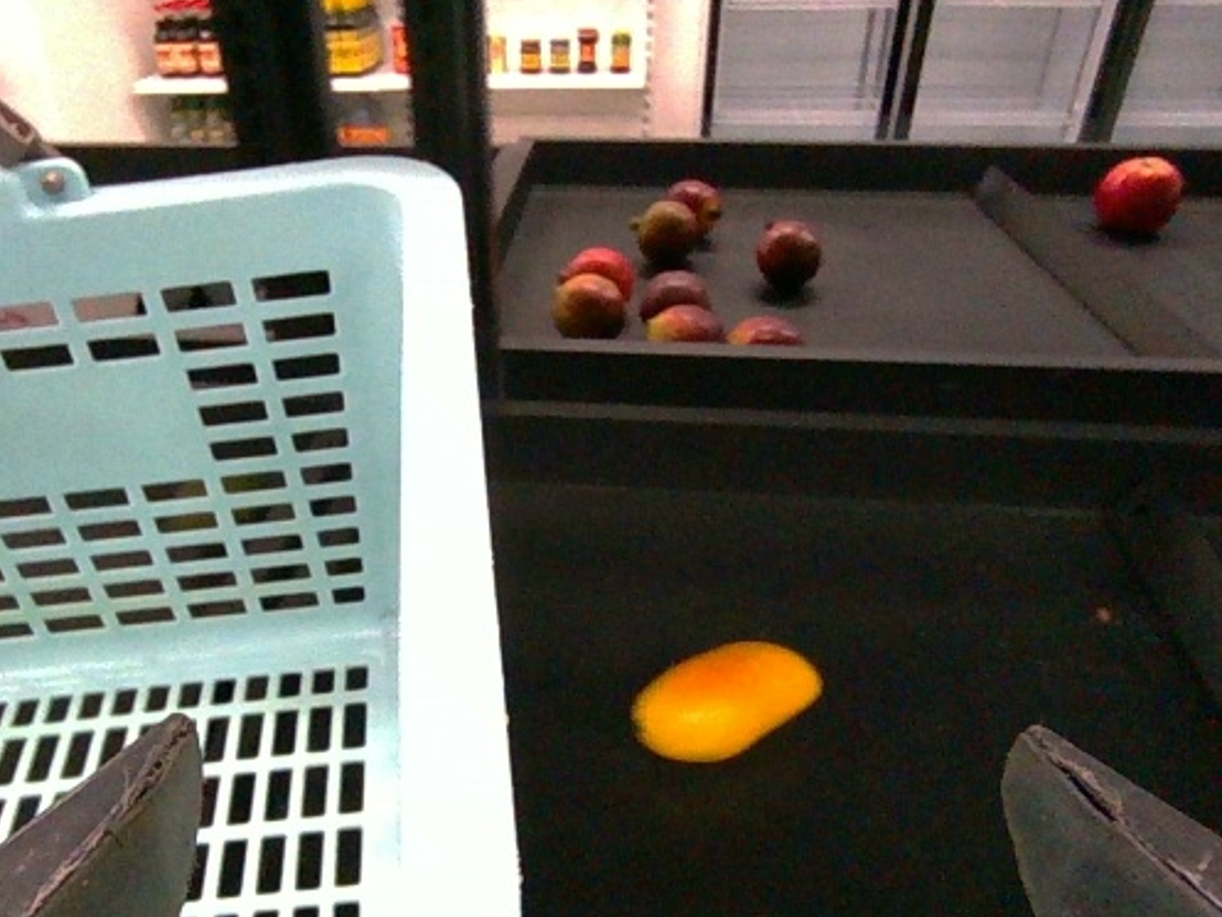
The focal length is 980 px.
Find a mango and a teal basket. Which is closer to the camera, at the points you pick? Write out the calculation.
Mango: pixel (729, 696), depth ~ 53.2 cm
Teal basket: pixel (106, 428), depth ~ 34.1 cm
Depths: 34.1 < 53.2
Closer: teal basket
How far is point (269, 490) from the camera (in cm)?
35.6
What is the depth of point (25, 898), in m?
0.072
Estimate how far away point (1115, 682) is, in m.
0.652
